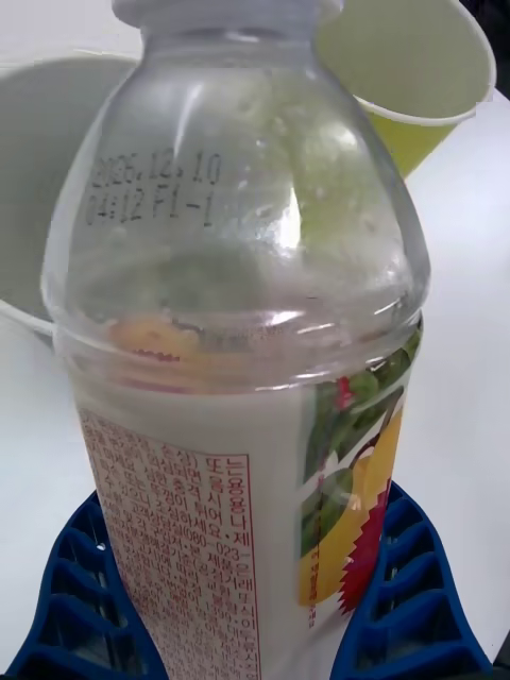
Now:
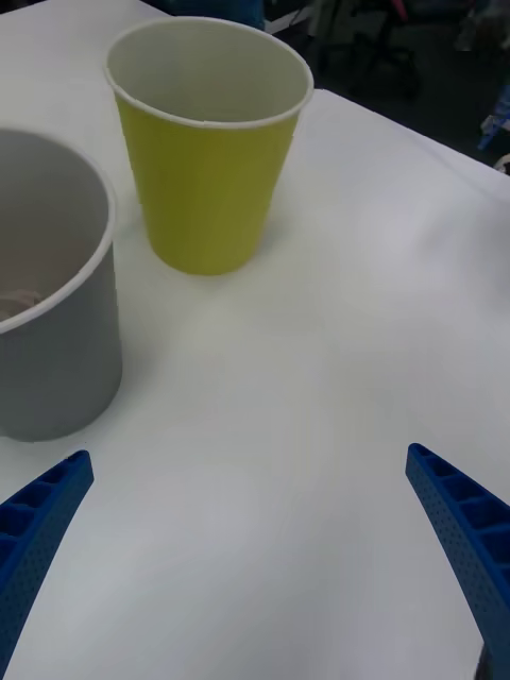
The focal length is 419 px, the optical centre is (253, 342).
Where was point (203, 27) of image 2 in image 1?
out of view
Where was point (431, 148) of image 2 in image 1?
out of view
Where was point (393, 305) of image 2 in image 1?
[481, 333]
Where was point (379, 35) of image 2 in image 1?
out of view
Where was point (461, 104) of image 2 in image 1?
out of view
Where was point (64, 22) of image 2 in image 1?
out of view
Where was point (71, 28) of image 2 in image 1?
out of view
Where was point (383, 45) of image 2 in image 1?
out of view
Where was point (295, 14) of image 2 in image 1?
out of view
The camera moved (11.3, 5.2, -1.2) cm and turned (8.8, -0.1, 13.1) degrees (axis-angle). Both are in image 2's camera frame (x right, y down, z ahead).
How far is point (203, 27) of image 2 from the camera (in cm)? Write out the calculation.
Match in image 1: out of view, so can't triangulate
Depth by eye ≈ 47.2 cm
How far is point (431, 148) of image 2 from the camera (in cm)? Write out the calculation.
Match in image 1: out of view, so can't triangulate
Depth by eye ≈ 75.3 cm
